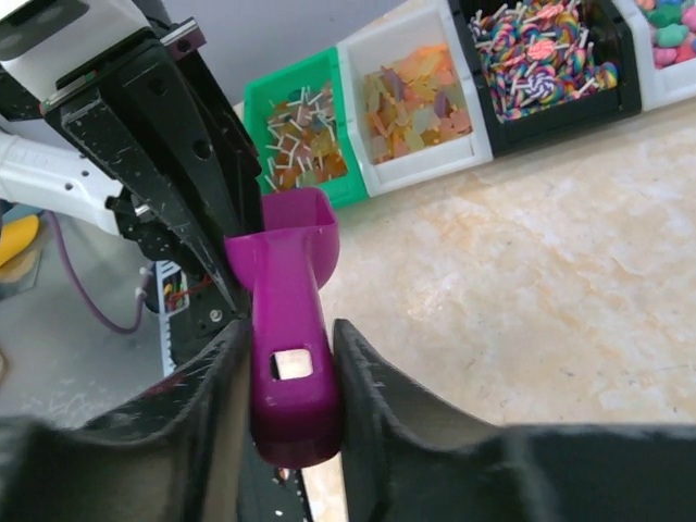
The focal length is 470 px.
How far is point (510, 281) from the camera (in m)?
0.40
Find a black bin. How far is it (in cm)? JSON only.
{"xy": [555, 124], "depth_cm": 41.0}
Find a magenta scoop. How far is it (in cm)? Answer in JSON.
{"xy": [282, 258], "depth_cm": 16.6}
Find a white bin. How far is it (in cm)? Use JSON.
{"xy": [385, 42], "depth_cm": 51.1}
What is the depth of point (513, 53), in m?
0.45
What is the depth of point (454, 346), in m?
0.40
